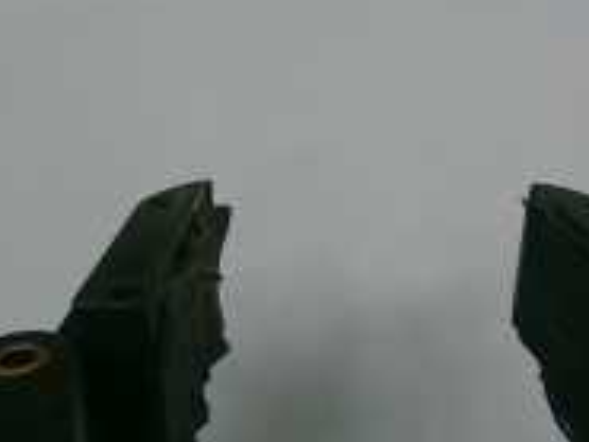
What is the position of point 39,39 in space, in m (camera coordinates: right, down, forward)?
(-0.079, -0.057, 0.216)

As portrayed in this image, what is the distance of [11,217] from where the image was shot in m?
0.173

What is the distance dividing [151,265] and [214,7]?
0.165 m

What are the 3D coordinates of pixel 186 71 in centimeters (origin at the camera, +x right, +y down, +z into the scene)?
(-3.2, -4.5, 20.8)

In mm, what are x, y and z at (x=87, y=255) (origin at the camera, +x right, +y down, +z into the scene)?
(-49, 8, 166)

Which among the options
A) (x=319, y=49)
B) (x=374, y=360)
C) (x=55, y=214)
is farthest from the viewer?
(x=319, y=49)

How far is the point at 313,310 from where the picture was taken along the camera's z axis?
15.8 cm

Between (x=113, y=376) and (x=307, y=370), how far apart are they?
79 mm

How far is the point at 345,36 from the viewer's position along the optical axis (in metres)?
0.218

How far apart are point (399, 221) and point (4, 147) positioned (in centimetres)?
10.7

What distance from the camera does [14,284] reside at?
0.161m

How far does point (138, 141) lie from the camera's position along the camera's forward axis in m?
0.190

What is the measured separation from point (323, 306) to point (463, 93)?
8.4 centimetres

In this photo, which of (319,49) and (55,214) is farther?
(319,49)

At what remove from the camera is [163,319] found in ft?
0.251

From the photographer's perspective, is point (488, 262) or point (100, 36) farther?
point (100, 36)

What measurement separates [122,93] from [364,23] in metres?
0.080

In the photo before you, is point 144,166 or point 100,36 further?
point 100,36

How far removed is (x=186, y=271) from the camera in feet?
0.284

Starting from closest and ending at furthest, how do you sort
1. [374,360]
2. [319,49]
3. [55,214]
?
[374,360] < [55,214] < [319,49]

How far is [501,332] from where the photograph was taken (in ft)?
0.507

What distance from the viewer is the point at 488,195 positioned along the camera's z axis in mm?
179

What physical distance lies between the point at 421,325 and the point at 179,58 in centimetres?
11.2
